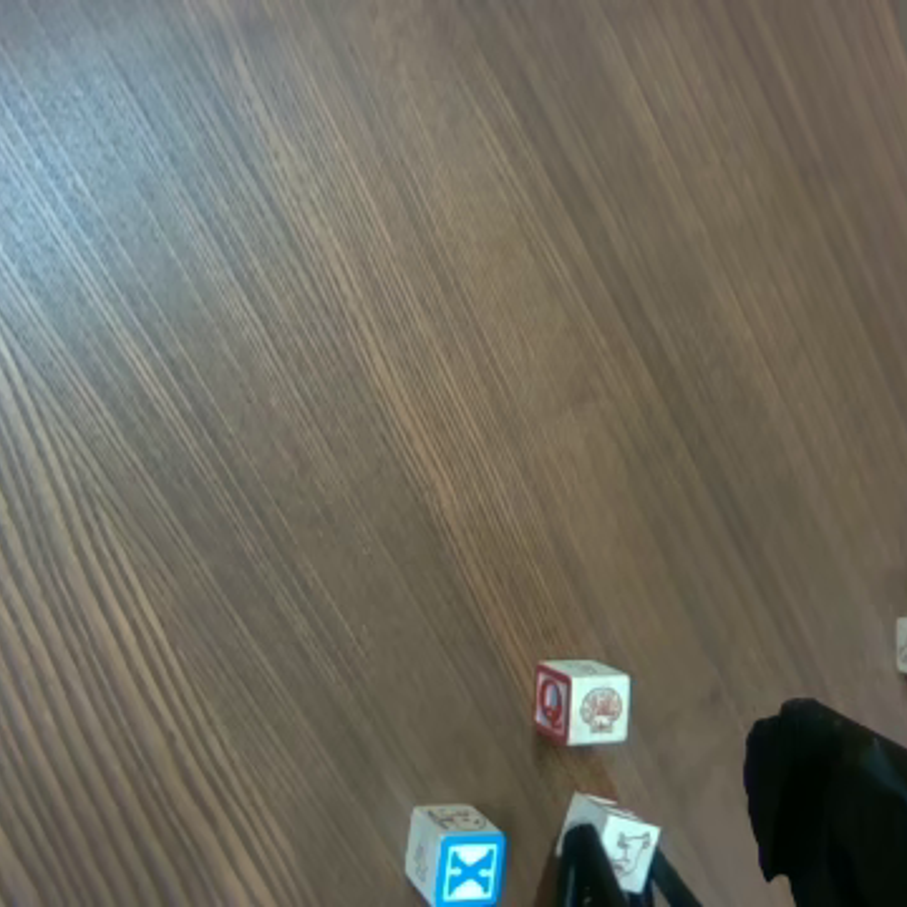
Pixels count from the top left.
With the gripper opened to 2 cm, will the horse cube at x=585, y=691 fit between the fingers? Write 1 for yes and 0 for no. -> 0
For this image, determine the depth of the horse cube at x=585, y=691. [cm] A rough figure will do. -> 35
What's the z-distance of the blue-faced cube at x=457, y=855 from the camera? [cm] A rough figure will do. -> 33
